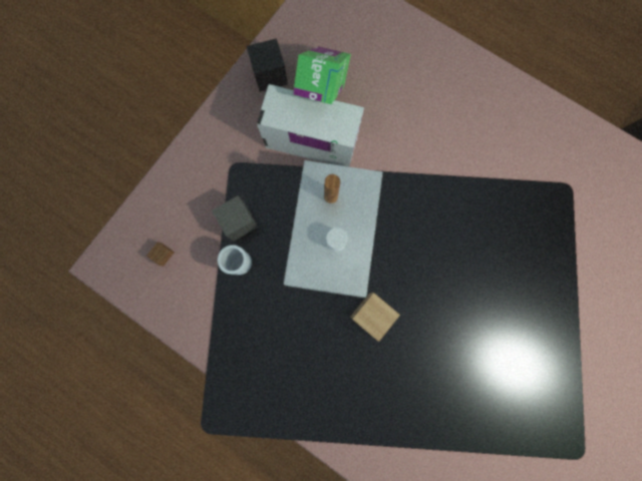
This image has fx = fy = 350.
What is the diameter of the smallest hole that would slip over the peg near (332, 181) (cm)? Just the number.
1.5
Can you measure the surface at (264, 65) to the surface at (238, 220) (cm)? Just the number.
19.3
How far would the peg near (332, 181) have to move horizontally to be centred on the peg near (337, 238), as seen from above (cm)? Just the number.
4.9
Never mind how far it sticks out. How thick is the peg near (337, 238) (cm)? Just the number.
2.1
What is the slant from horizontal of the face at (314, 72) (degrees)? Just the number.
42
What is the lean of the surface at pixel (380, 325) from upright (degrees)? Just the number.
90
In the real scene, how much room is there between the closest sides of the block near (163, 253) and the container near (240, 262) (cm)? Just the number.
6.6
